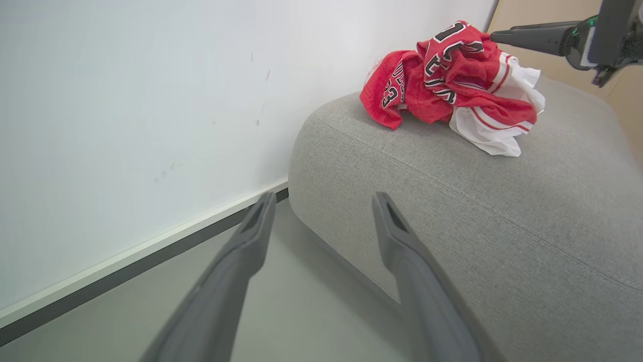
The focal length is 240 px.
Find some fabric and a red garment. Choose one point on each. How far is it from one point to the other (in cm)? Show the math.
Fabric: pixel (525, 221), depth ≈ 27.2 cm
Red garment: pixel (445, 76), depth ≈ 31.9 cm
Gap across the image ≈ 20.2 cm
Depth gap = 31.9 - 27.2 = 4.7 cm
Distance = sqrt(gap across the image^2 + depth gap^2) = sqrt(20.2^2 + 4.7^2) = 20.7 cm
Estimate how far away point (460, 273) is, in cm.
30.5
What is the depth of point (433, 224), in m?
0.317
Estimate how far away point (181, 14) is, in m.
0.337
